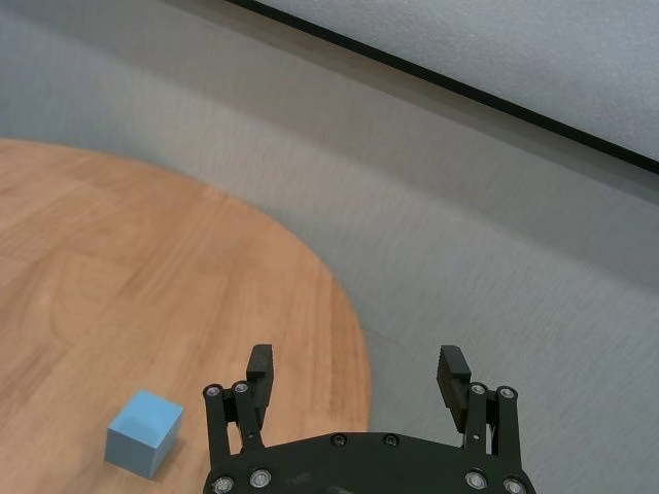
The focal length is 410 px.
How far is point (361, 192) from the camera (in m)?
0.541
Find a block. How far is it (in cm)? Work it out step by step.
Position in the image: (142, 432)
Edge pixels: (114, 420), (171, 445)
Apparent size = sqrt((171 - 114)^2 + (445 - 420)^2) = 62 px
True size ≈ 3.7 cm
Depth = focal length * true size / apparent size = 410 * 3.7 / 62 = 24.5 cm
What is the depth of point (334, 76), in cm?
49.3
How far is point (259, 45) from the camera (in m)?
0.501
